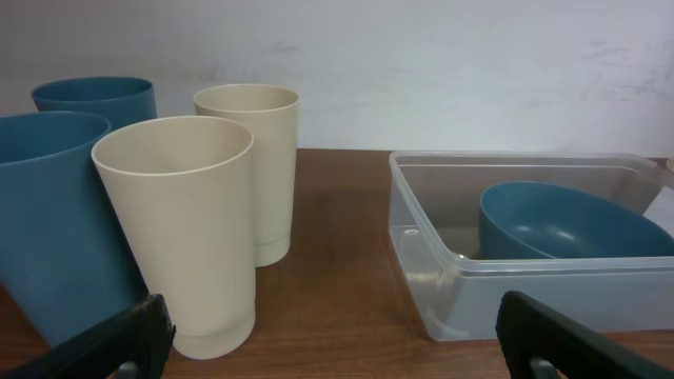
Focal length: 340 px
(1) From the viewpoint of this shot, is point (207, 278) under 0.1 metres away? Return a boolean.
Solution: False
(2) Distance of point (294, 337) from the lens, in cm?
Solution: 28.3 centimetres.
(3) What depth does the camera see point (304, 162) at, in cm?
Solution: 57.6 centimetres.
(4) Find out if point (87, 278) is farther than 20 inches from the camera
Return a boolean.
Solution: False
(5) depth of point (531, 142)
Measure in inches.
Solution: 26.0 inches.
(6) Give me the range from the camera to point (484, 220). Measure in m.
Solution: 0.329 metres.
